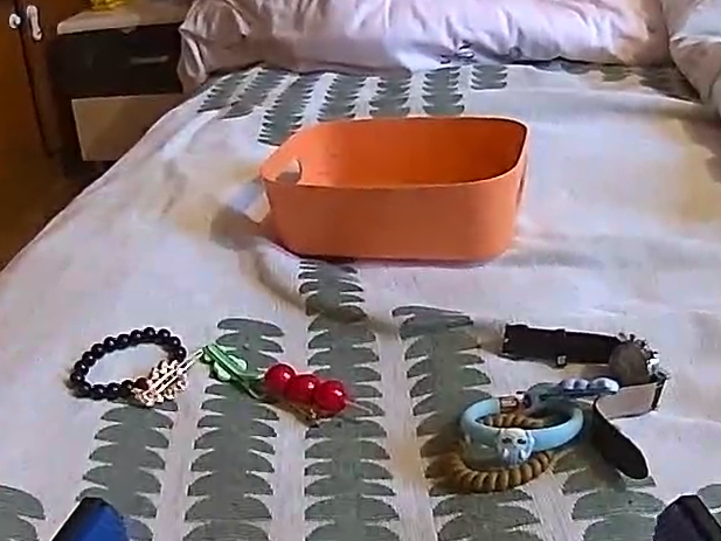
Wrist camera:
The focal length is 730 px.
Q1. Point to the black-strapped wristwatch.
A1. (589, 355)

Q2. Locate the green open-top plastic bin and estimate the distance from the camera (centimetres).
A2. Can't see any green open-top plastic bin

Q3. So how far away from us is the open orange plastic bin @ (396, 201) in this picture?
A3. 50 centimeters

